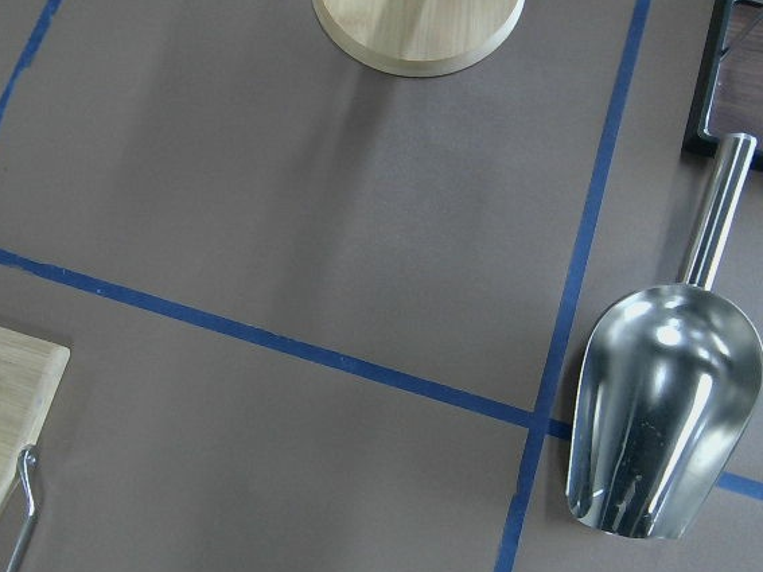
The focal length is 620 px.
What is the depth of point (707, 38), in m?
0.426
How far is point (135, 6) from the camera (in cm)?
44.0
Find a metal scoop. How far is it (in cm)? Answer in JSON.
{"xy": [672, 373], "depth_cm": 34.3}
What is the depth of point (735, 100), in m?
0.408
